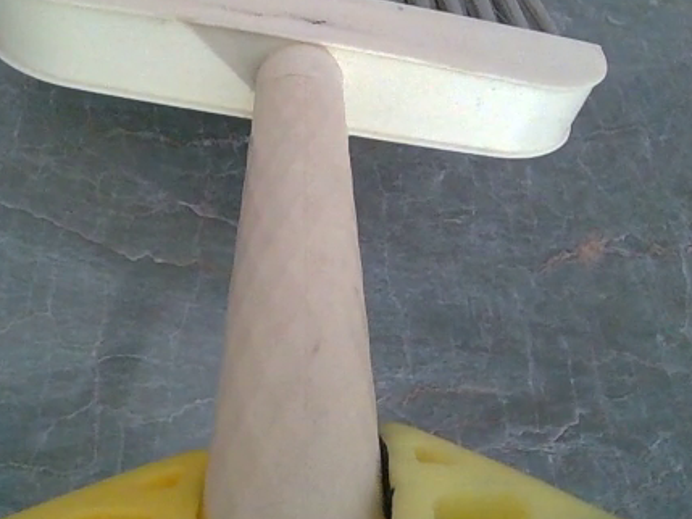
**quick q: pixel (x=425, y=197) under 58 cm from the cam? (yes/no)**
yes

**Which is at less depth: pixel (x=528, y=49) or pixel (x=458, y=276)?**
pixel (x=528, y=49)

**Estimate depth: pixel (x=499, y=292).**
roughly 26.4 cm

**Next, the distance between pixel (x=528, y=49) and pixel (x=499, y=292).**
roughly 12.5 cm

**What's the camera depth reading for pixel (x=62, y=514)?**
roughly 7.3 cm

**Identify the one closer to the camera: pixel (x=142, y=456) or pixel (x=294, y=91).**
pixel (x=294, y=91)

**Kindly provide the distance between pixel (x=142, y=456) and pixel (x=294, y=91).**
roughly 11.9 cm

